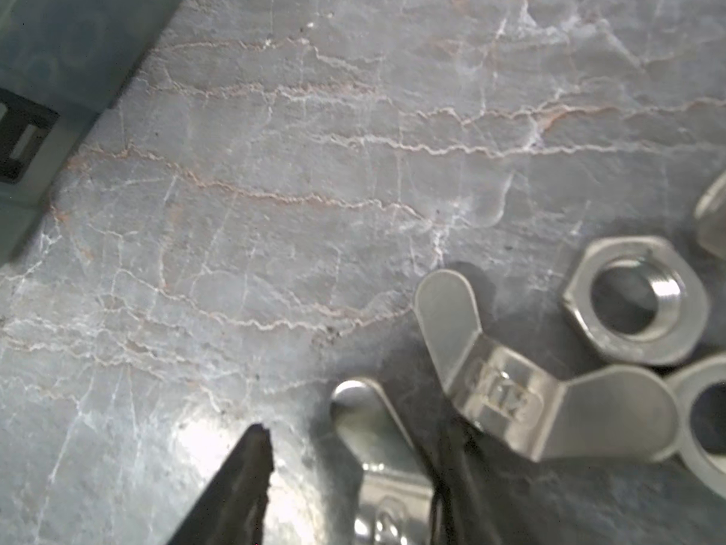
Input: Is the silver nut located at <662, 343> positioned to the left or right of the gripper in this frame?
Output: Right
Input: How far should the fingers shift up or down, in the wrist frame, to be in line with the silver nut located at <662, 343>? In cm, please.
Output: 2.9 centimeters up
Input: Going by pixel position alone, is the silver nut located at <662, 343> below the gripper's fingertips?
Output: No
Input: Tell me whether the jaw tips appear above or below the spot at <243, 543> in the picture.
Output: Above
